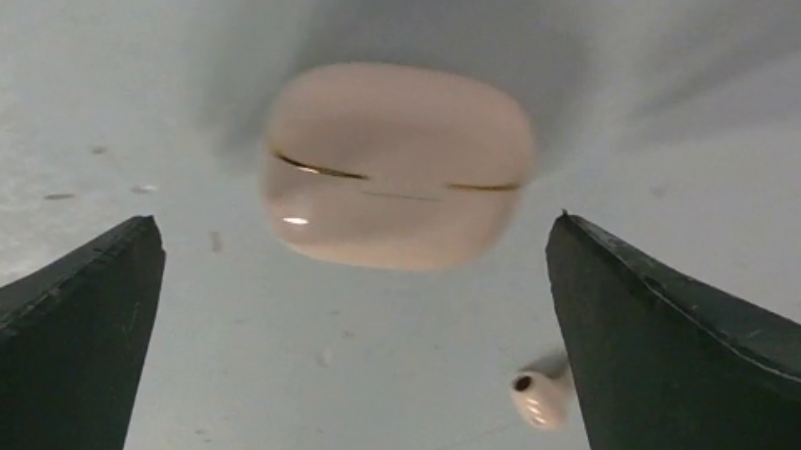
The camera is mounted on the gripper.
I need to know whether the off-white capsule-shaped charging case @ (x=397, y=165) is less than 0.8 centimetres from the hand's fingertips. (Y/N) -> N
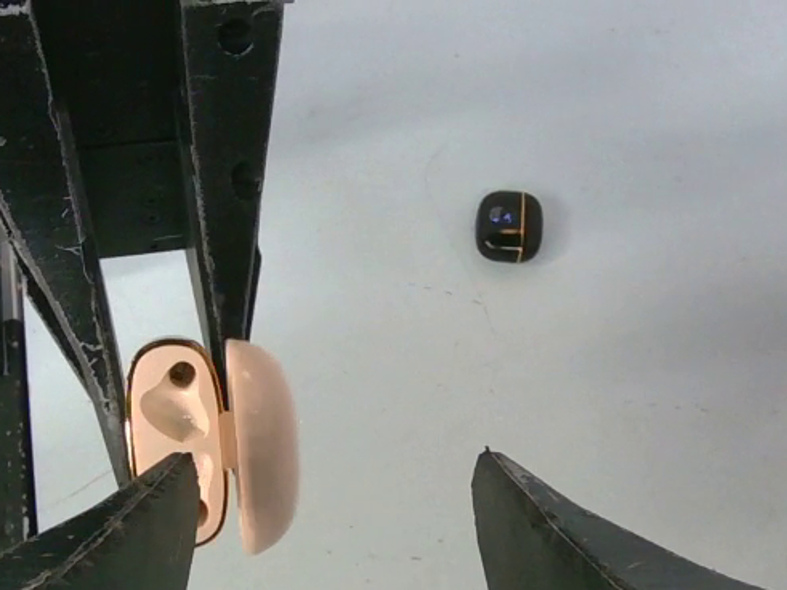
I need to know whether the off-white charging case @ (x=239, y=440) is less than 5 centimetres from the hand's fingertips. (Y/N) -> Y
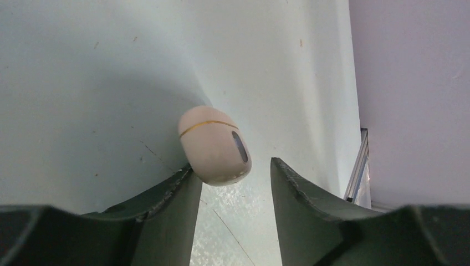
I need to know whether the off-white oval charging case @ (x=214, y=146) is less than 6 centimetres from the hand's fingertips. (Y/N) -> Y
